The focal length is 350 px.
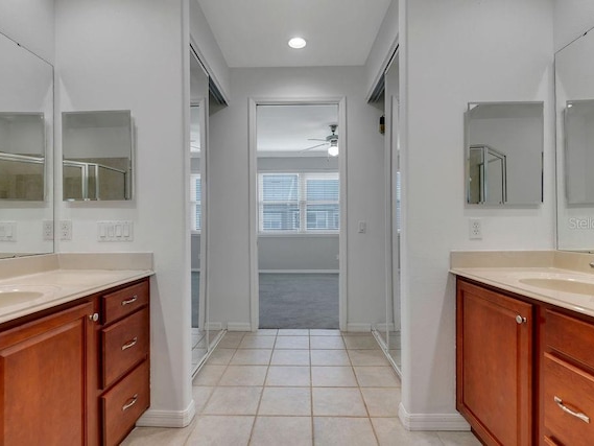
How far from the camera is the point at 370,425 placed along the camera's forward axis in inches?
76.2

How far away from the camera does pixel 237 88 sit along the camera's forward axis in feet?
11.6

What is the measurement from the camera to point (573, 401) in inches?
44.8

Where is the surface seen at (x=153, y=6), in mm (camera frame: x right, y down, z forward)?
(-805, -1215, 1956)

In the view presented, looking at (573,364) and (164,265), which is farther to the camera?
(164,265)

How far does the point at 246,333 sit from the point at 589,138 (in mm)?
3042

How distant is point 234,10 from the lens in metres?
2.59

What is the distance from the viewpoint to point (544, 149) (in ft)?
6.39

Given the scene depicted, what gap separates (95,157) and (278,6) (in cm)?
167

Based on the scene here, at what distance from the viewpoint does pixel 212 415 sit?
2.04 m

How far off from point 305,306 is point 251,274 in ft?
4.72

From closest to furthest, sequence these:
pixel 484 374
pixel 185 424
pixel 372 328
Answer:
pixel 484 374 → pixel 185 424 → pixel 372 328

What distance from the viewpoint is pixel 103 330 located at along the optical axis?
155cm

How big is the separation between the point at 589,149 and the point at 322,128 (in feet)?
14.4

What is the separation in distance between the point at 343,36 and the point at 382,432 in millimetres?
2920

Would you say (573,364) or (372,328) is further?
(372,328)

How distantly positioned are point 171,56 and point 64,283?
4.31 feet

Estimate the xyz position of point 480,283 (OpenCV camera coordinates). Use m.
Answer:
(0.90, 0.30, 1.70)

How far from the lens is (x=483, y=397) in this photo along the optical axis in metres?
1.65

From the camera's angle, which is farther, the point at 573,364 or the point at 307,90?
the point at 307,90

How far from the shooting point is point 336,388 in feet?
7.76

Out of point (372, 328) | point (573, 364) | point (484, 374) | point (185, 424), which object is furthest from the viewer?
point (372, 328)

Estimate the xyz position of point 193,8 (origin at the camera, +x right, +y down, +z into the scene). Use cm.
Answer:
(-71, -146, 238)
